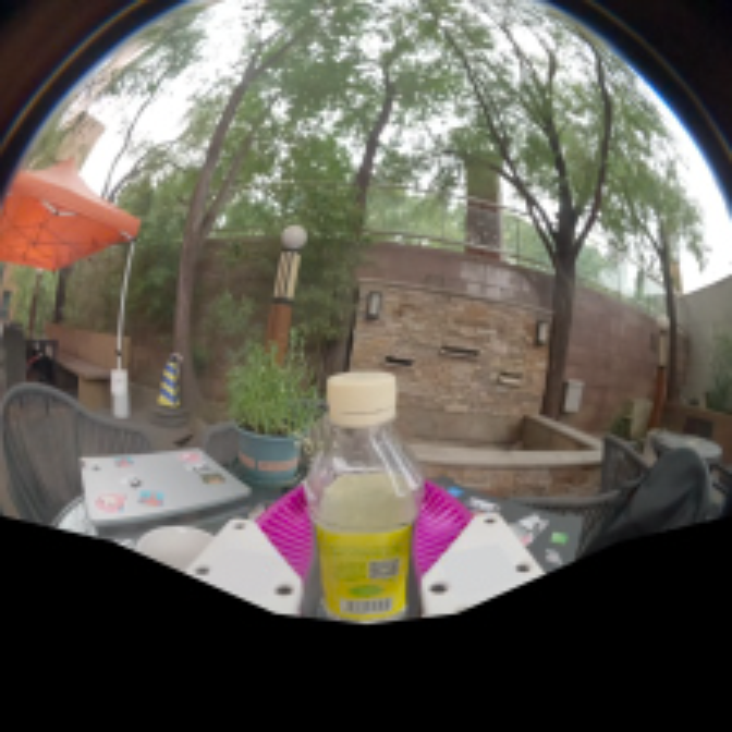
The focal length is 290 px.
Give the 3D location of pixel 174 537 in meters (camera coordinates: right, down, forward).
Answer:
(-0.176, 0.158, 0.175)

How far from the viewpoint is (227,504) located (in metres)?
0.388

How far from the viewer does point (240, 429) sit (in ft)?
1.591

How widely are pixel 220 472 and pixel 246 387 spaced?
7.04 inches

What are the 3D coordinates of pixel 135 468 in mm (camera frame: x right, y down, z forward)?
(-427, 192, 360)

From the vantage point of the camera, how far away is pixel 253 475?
1.602 ft

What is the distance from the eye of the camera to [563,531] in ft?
1.148

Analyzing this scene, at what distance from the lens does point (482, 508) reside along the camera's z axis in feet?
1.485

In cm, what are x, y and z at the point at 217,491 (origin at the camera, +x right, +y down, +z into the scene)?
(-25.6, 21.7, 40.1)

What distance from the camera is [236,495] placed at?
0.412 m

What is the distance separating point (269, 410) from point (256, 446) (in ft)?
0.233

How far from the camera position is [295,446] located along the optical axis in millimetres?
505

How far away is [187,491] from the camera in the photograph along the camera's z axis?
36.9 cm

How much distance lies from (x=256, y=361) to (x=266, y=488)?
0.812 feet

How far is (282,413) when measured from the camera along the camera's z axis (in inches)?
19.82
